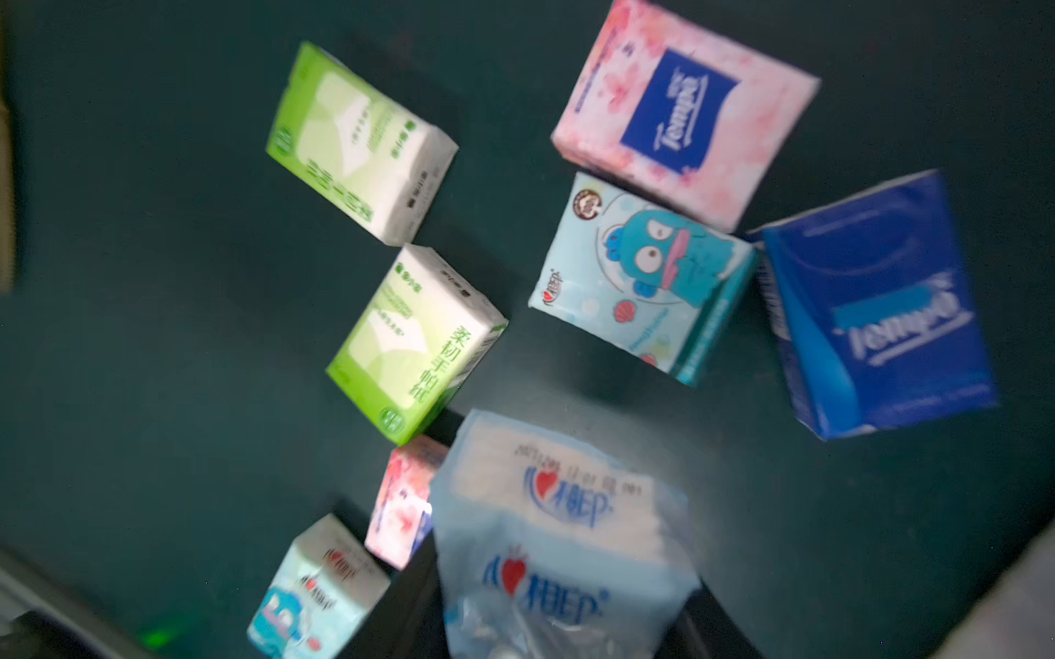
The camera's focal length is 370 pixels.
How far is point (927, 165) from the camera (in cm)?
14.1
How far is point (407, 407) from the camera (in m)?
0.169
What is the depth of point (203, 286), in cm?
22.4
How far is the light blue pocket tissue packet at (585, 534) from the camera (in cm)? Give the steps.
True size ≈ 4.6 cm
Opposite edges: (433, 534), (685, 534)
Size in the image = 685 - 433 = 252 px
Depth = focal length * true size / size in the image = 370 * 4.6 / 252 = 6.8 cm
